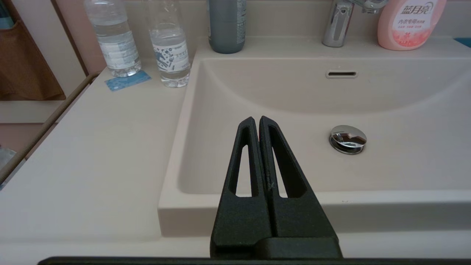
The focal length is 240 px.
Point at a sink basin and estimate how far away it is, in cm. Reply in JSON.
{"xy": [355, 182], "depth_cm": 38.8}
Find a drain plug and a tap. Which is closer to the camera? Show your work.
Drain plug: pixel (347, 140), depth ≈ 44.8 cm
Tap: pixel (331, 38), depth ≈ 49.5 cm
Depths: 44.8 < 49.5
Closer: drain plug
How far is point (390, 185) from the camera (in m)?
0.382
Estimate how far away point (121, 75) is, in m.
0.499
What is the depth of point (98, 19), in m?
0.433
